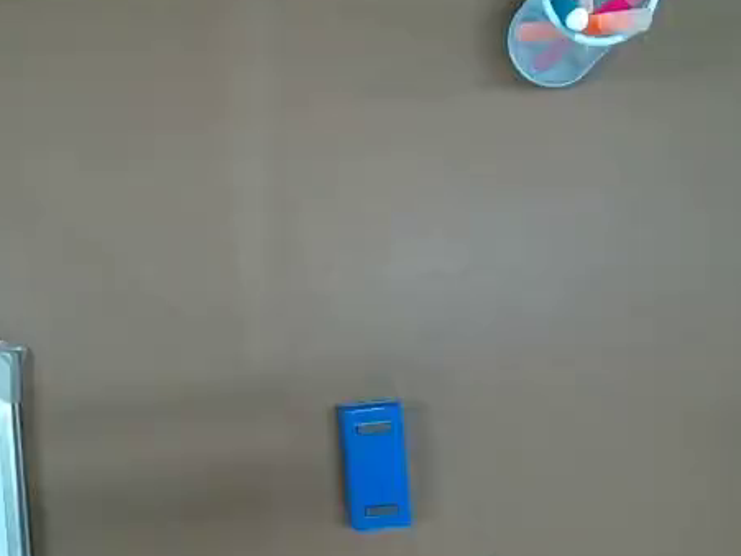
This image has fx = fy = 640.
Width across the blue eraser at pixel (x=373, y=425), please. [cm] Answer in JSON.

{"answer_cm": 5}

